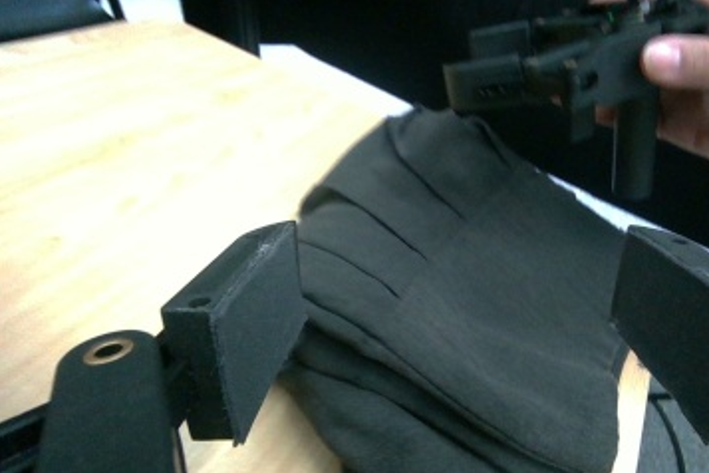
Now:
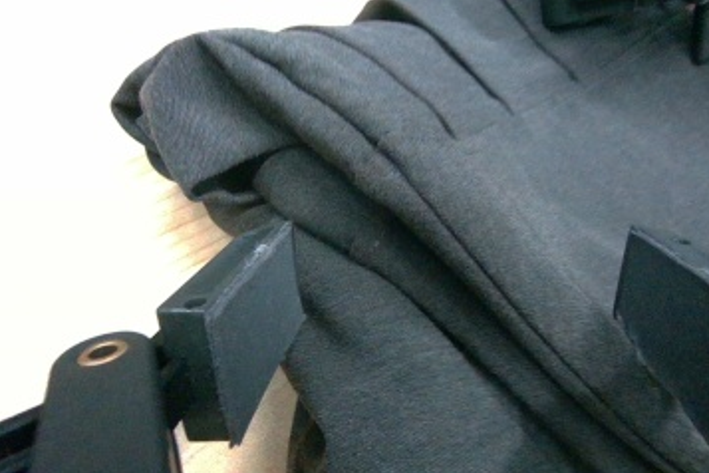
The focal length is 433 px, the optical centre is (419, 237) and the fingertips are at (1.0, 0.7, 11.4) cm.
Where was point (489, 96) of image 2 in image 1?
[410, 250]
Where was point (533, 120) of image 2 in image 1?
[440, 258]
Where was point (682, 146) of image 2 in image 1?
[533, 254]
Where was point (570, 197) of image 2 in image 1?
[471, 306]
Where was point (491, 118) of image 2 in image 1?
[415, 268]
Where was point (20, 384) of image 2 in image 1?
out of view
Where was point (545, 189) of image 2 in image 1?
[455, 307]
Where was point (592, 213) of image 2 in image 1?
[487, 314]
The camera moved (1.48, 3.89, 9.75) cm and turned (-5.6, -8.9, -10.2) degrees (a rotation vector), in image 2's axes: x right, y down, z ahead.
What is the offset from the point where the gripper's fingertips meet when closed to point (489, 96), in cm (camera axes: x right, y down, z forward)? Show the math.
In image 1: (410, 250)
Lens distortion: small
Corrected for the turn = (410, 250) rotated by (5.6, 8.9, 10.2) degrees = (479, 212)
Parallax in y = 212 - 96 = 116 px
Pixels from centre = 212 - 237 = -25 px
Depth = (focal length * move down - pixels from centre * move ahead) / parallax = (433 * 3.89 - (-25) * 9.75) / 116 = (1684.37 - (-243.75)) / 116 = 1928.12 / 116 = 16.6 cm
Right of the camera = (x - centre x) * depth / focal length = (489 - 419) * 16.6 / 433 = 2.7 cm
Down from the camera = (y - centre y) * depth / focal length = (96 - 237) * 16.6 / 433 = -5.4 cm
Offset = (right, down, depth) - fingertips = (2.7, -5.4, 16.6) - (1.0, 0.7, 11.4) = (1.7, -6.1, 5.2) cm
Is that point where the fingertips would close? no
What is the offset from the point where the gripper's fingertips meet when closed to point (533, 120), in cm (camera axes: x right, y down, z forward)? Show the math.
In image 1: (440, 258)
Lens distortion: small
Corrected for the turn = (440, 258) rotated by (5.6, 8.9, 10.2) degrees = (508, 225)
Parallax in y = 225 - 120 = 105 px
Pixels from centre = 225 - 237 = -12 px
Depth = (focal length * move down - pixels from centre * move ahead) / parallax = (433 * 3.89 - (-12) * 9.75) / 105 = (1684.37 - (-117)) / 105 = 1801.37 / 105 = 17.2 cm
Right of the camera = (x - centre x) * depth / focal length = (533 - 419) * 17.2 / 433 = 4.5 cm
Down from the camera = (y - centre y) * depth / focal length = (120 - 237) * 17.2 / 433 = -4.6 cm
Offset = (right, down, depth) - fingertips = (4.5, -4.6, 17.2) - (1.0, 0.7, 11.4) = (3.5, -5.3, 5.8) cm
Is that point where the fingertips would close? no
